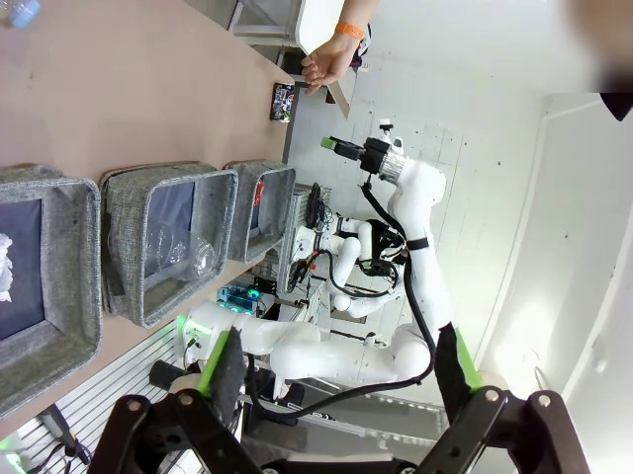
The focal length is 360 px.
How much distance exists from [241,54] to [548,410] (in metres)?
0.800

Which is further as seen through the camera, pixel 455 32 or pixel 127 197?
pixel 455 32

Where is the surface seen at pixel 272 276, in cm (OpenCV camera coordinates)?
(-29.3, 21.5, 225.6)

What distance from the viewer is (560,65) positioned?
2011 millimetres

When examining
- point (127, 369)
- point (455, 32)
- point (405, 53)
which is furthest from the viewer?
point (405, 53)

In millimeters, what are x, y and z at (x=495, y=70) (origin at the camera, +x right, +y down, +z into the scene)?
(1581, -1540, 2704)

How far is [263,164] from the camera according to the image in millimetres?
888

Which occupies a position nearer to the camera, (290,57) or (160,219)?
(160,219)

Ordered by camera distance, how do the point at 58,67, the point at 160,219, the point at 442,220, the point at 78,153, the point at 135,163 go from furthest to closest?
the point at 442,220 > the point at 160,219 > the point at 135,163 > the point at 78,153 > the point at 58,67

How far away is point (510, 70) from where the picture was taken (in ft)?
8.354

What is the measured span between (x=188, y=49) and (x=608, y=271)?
7.862 feet

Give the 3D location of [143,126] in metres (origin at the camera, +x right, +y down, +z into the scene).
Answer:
(-0.264, -0.174, 0.480)

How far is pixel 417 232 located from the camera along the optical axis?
32.48 inches

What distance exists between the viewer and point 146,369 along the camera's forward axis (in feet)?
2.813

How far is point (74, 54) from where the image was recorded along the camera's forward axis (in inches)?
12.16

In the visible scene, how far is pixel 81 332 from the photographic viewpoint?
38.4 cm

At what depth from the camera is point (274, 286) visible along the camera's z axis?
2245mm

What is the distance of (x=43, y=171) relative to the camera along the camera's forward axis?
0.308 metres

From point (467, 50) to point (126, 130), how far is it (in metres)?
2.855

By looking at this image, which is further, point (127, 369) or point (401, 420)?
point (401, 420)

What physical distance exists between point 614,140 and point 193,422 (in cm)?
267.1

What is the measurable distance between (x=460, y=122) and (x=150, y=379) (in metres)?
3.308

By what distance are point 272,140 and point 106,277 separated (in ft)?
2.212
